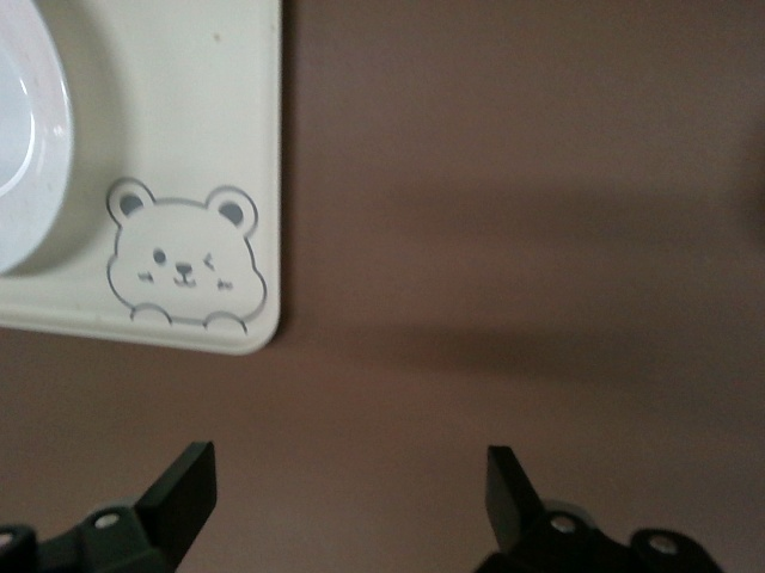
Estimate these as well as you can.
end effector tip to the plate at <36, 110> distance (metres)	0.30
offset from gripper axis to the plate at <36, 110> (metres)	left: 0.21; up: 0.16
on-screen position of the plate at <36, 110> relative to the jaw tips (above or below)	above
